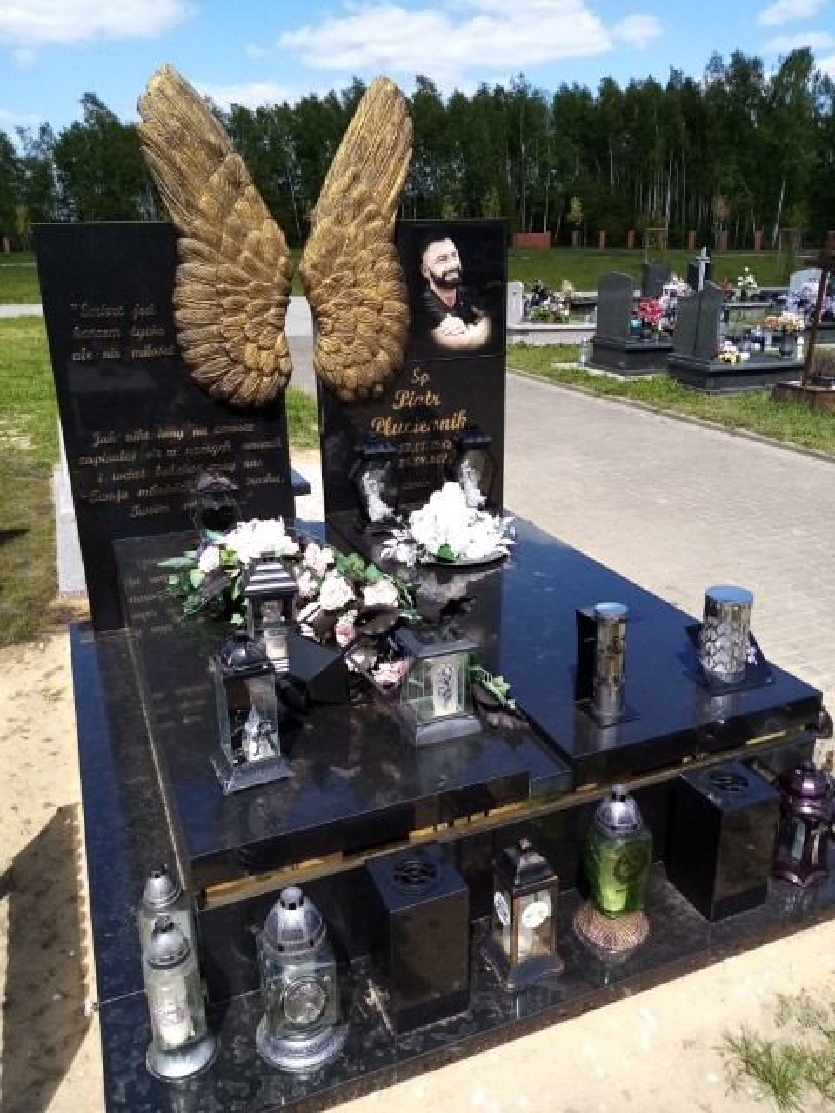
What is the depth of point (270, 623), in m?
2.03
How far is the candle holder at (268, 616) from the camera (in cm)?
209.3
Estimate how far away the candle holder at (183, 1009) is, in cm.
149.3
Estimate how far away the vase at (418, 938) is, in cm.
165.5
